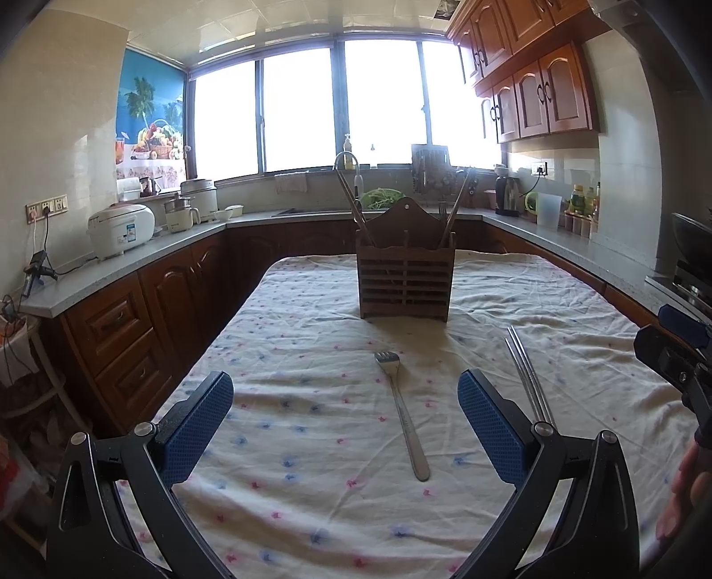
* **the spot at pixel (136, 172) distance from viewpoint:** 52.5 in
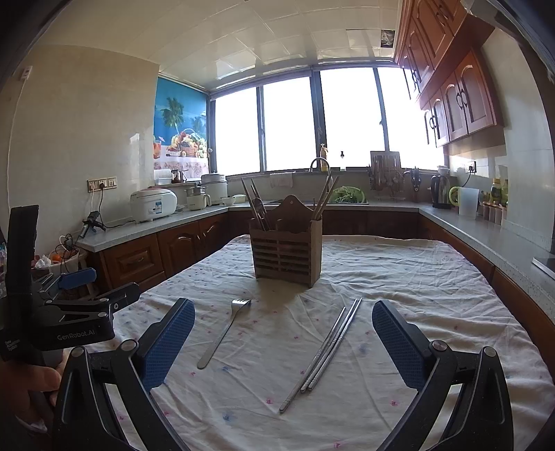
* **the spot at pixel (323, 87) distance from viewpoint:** 72.0 in
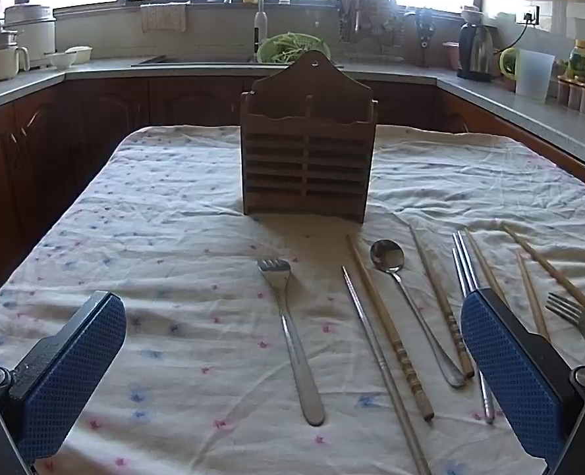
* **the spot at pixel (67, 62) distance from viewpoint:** 54.3 in
